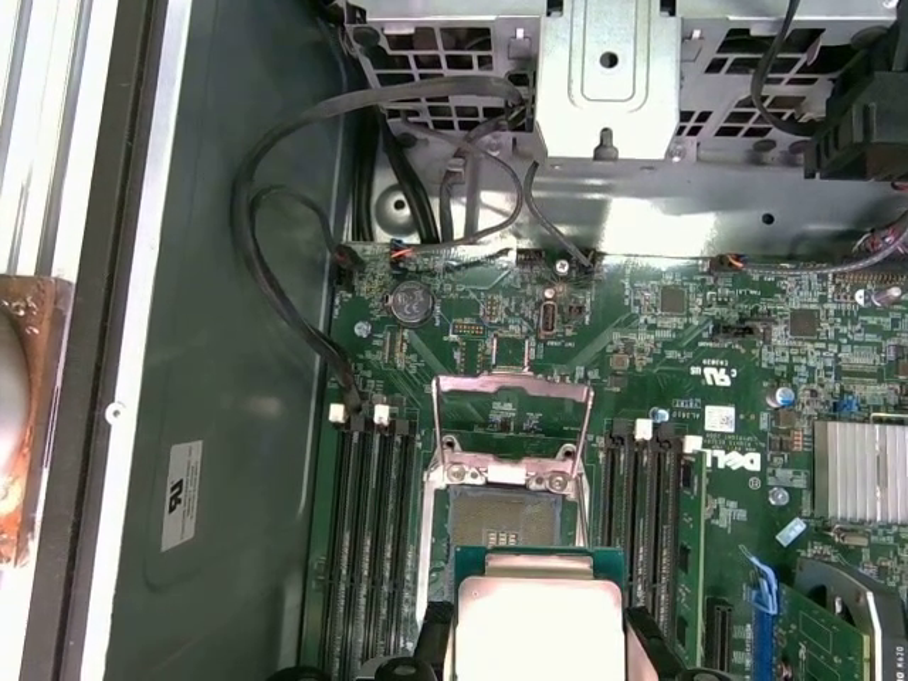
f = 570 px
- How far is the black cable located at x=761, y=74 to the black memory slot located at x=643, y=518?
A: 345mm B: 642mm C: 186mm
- C
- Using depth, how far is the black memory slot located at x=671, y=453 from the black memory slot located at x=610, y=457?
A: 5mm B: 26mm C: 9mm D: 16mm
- B
